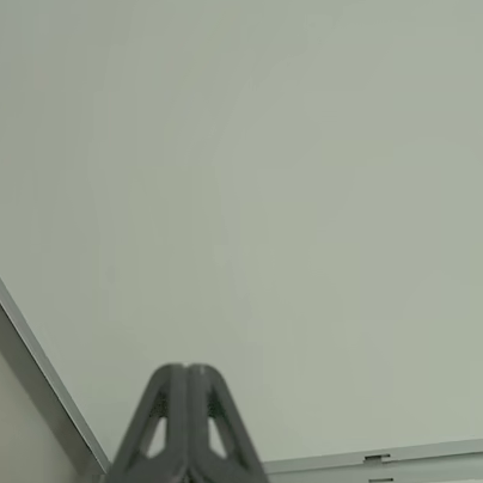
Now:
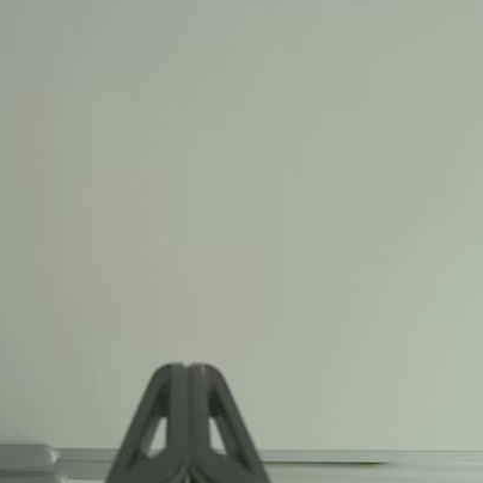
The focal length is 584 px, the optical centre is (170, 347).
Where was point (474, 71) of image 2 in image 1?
out of view
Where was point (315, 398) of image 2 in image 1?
[477, 384]
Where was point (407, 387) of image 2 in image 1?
out of view
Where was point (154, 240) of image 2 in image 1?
[282, 248]
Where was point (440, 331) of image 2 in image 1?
out of view
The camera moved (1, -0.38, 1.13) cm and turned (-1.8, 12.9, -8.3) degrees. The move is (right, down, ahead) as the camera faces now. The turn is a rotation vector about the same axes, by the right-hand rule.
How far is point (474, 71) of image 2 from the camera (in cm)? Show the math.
In image 1: out of view, so can't triangulate
Estimated depth ~ 49.3 cm
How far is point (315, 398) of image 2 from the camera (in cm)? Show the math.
In image 1: (477, 384)
Lens distortion: small
Without the rotation = (477, 384) rotated by (1.8, -12.9, 8.3) degrees = (318, 394)
Parallax in y = 394 - 398 = -4 px, too small to triangulate
Estimated depth ~ 75.2 cm
